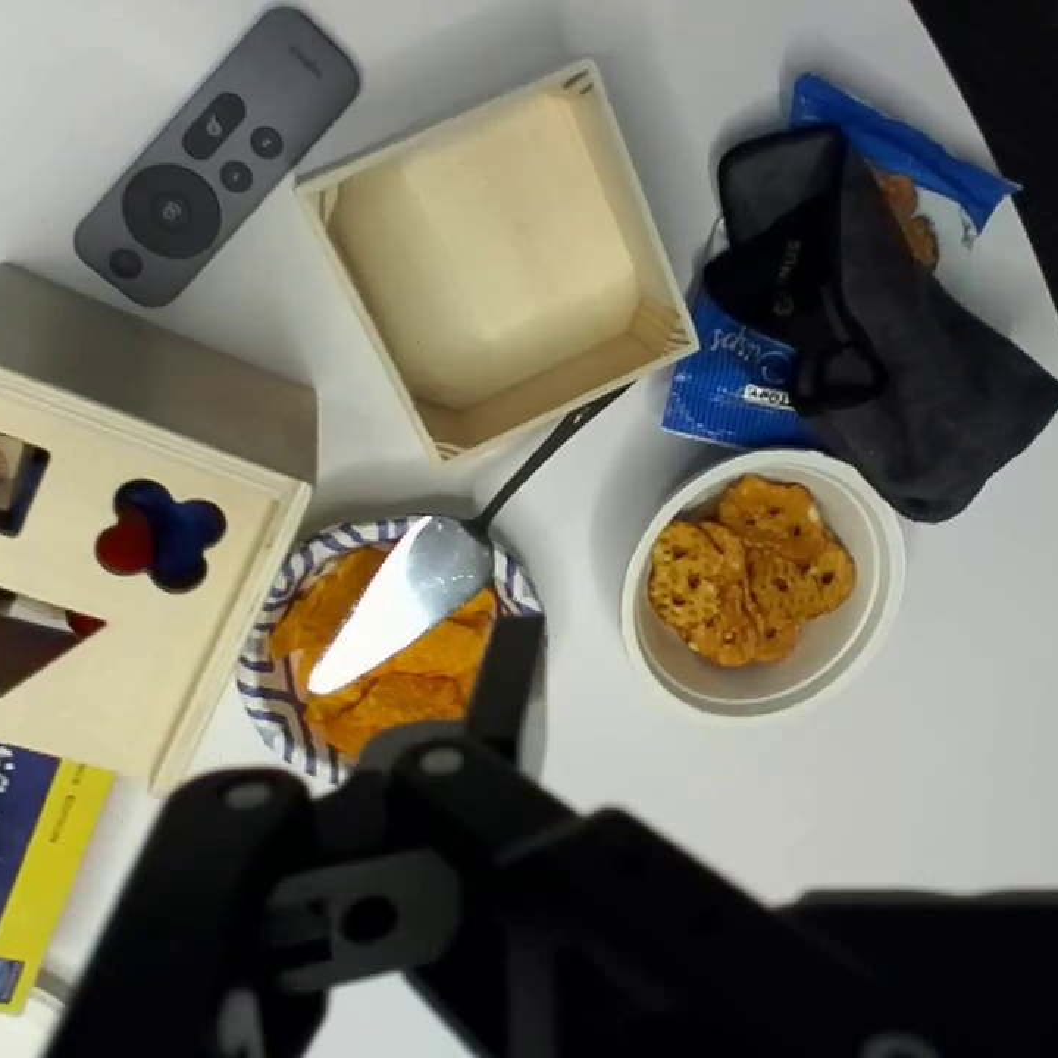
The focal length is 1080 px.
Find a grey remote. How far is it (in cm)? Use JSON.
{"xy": [260, 112], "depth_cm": 45.7}
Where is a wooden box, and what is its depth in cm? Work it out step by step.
Location: (482, 225)
Opposite edges: (442, 123), (565, 410)
Size in the image = √((565 − 442)² + (410 − 123)²) = 312 px
Actual size ≈ 13.8 cm
Depth = focal length × actual size ÷ size in the image = 1080 × 13.8 ÷ 312 = 47.8 cm
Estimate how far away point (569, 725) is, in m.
0.610
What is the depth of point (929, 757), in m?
0.685
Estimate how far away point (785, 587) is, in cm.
57.9
